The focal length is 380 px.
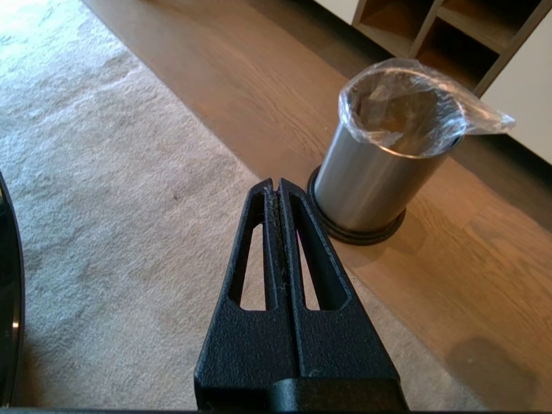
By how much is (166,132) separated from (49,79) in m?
0.383

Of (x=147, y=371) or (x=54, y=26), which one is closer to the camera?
(x=147, y=371)

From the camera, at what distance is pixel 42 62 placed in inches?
40.84

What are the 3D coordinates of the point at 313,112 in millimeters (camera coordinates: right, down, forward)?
(98, -255, 1057)

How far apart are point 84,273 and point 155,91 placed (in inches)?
20.86

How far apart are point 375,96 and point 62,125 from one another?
0.754 meters

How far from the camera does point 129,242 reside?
803mm

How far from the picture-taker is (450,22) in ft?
2.835

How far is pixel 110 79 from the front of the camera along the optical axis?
1.031 meters

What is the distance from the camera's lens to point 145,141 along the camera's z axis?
0.940m

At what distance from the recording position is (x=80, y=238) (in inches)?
31.26

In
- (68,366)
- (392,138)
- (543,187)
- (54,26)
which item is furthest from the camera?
(54,26)

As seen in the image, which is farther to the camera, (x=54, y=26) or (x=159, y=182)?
(x=54, y=26)

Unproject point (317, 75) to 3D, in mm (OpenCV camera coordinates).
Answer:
(117, -379, 1130)

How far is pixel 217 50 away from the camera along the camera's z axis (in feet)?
3.739

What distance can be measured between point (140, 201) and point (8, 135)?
0.399 metres

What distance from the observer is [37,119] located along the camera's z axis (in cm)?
93.7

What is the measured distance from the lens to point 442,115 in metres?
0.680

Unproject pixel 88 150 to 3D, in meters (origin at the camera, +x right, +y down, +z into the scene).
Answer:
(-0.460, -0.138, 0.909)

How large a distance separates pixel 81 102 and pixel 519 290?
113.1 cm

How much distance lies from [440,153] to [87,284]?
69.0 cm

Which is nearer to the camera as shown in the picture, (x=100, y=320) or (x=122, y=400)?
(x=122, y=400)

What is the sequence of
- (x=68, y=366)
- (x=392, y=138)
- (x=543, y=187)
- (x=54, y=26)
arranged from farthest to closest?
(x=54, y=26)
(x=543, y=187)
(x=68, y=366)
(x=392, y=138)
